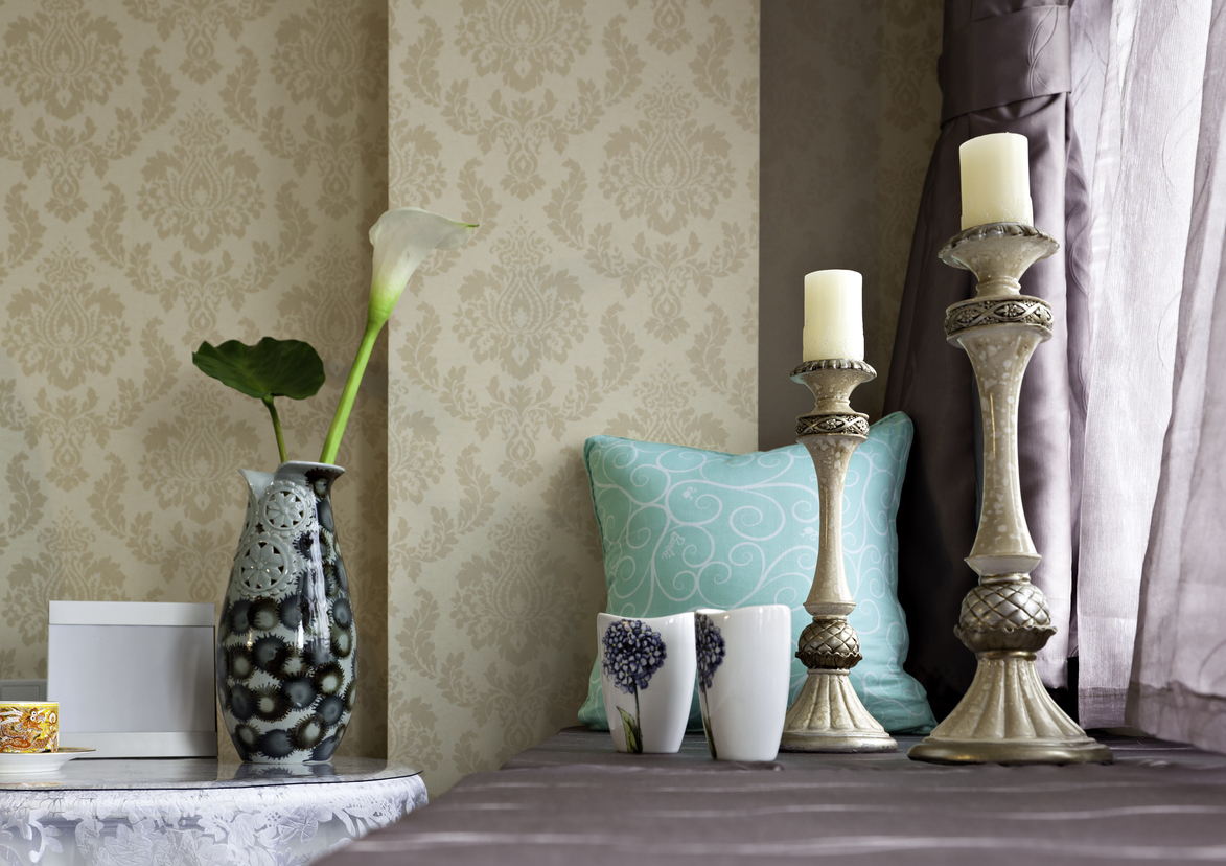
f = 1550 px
Question: How broad is the turquoise pillow? Report lengths in cm. Roughly is fine.
Answer: 34cm

Question: How broad is the white mug at column 744, row 679? Report lengths in cm. Roughly is fine.
Answer: 7cm

Question: How broad is the dark spotted vase at column 288, row 622? Report lengths in cm. Roughly is fine.
Answer: 14cm

Question: How broad is the white pillar candle at column 996, row 179? Report lengths in cm. Roughly is fine.
Answer: 5cm

Question: How long is the white mug at column 744, row 679? Report lengths in cm. Roughly is fine.
Answer: 12cm

Question: Compute the depth of the white mug at column 744, row 679 in camera coordinates. Report lengths in cm. Roughly is fine.
Answer: 122cm

